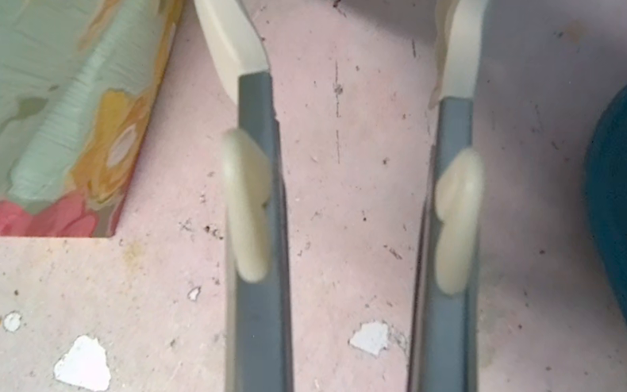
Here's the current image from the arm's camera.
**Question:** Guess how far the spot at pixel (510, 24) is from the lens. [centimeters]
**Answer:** Approx. 15.8 centimeters

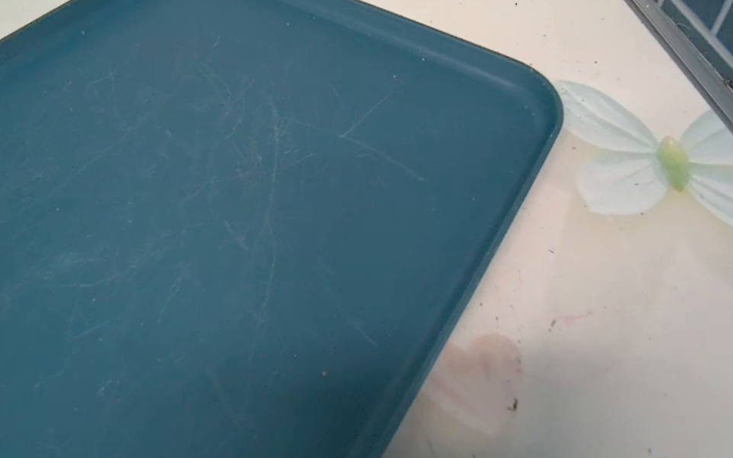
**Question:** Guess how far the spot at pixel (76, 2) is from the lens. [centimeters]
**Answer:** Approx. 29.5 centimeters

